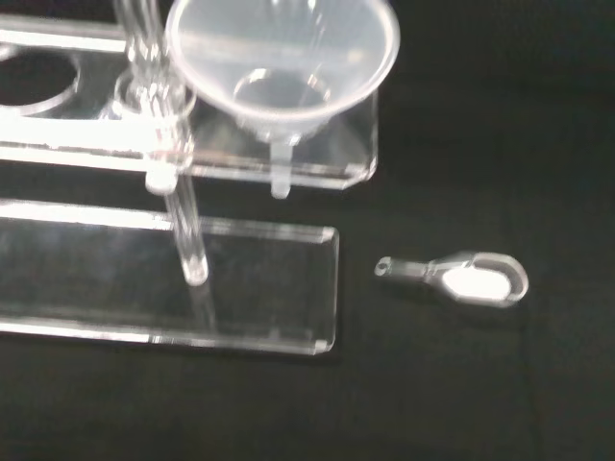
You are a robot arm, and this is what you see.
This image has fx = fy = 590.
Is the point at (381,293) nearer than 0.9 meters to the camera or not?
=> yes
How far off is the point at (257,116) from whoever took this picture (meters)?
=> Roughly 0.214 meters.
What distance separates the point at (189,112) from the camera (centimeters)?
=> 25.6 centimeters, roughly.
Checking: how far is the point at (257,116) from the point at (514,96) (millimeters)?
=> That's roughly 392 millimeters.
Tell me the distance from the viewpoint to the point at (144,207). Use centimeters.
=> Somewhere near 44.5 centimeters.
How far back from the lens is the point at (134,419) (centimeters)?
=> Close to 36.3 centimeters.
